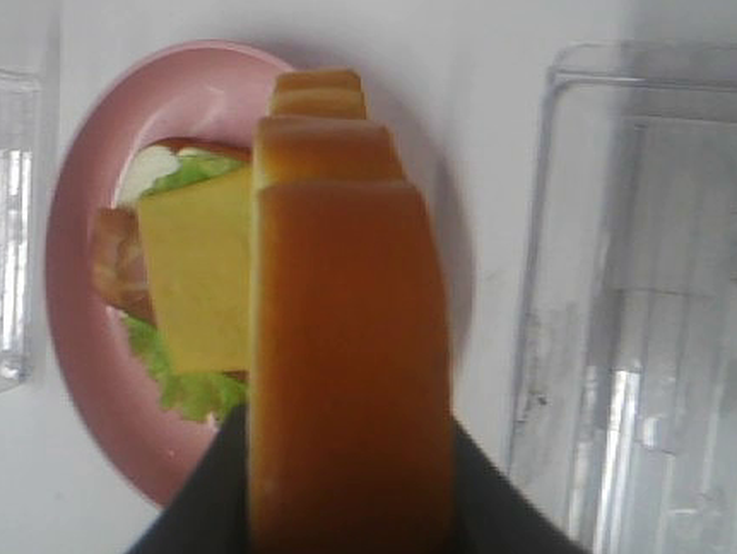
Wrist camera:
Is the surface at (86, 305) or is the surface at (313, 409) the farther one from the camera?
The surface at (86, 305), by depth.

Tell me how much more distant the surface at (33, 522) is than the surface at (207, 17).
Depth difference is 3.4 inches.

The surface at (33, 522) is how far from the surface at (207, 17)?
11.5 inches

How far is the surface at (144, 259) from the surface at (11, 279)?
Roughly 5.6 inches in a straight line.

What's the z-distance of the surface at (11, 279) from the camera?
Approximately 18.5 inches.

